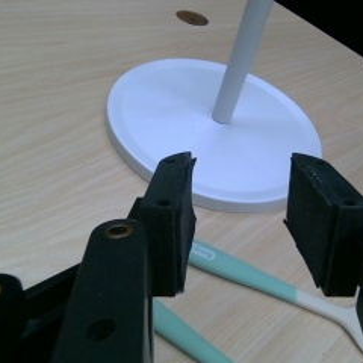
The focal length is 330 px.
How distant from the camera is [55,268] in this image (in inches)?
7.96

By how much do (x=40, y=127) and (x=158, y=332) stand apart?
186 millimetres

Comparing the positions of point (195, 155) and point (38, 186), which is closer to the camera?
point (38, 186)

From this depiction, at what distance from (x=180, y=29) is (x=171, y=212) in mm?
432

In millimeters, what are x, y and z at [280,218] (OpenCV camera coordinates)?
(81, 30, 259)

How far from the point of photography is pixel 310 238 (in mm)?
88

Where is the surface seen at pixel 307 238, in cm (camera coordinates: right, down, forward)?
(3.6, 1.6, 9.1)

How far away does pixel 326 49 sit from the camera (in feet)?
1.730

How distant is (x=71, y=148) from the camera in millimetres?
268

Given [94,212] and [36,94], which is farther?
[36,94]

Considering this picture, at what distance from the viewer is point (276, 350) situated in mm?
190

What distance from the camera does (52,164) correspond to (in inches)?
10.02

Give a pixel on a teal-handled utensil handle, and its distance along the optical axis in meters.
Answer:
[242, 276], 0.212 meters

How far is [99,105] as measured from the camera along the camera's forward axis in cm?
31.0

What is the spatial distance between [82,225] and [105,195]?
29 millimetres

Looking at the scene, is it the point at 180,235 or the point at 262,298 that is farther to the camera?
the point at 262,298

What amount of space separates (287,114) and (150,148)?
0.166 metres

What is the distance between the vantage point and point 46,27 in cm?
38.2
